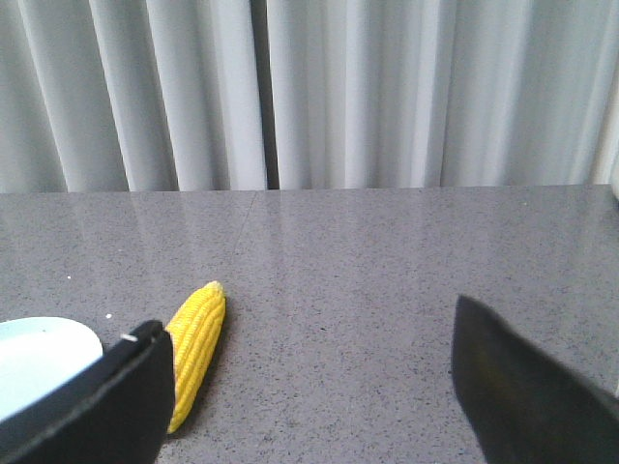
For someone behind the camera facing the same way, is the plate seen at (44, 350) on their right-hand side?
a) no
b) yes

a

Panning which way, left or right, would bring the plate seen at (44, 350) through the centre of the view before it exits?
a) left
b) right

a

